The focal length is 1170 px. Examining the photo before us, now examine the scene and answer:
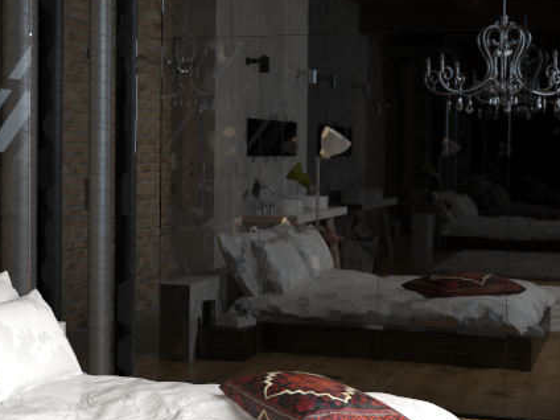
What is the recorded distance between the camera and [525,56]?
606 centimetres

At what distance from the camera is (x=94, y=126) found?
21.3ft

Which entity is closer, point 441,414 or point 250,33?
point 441,414

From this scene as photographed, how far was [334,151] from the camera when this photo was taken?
6.36m

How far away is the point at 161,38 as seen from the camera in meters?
6.61

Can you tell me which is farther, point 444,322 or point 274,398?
point 444,322

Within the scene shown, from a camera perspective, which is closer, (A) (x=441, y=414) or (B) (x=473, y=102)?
(A) (x=441, y=414)

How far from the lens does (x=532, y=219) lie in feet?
20.0

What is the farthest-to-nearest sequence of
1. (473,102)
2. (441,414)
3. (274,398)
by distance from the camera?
(473,102) → (441,414) → (274,398)

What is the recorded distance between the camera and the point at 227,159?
6530 millimetres

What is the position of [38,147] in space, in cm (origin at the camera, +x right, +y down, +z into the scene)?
(-143, -37, 686)

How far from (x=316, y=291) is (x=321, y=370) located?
43cm

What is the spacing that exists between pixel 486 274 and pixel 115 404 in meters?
2.47

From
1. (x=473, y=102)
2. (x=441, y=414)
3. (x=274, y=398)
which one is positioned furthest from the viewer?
(x=473, y=102)

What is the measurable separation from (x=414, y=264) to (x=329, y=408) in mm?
2353

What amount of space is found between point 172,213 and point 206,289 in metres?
0.48

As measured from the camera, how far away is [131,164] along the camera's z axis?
22.0 ft

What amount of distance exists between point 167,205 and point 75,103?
2.70 feet

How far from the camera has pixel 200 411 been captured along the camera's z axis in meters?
4.38

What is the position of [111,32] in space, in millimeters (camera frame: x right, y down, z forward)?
(-945, -999, 6504)

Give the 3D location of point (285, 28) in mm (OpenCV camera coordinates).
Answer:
(31, -993, 6400)

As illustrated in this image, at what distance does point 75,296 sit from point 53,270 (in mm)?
211

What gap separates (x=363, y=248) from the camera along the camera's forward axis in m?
6.34
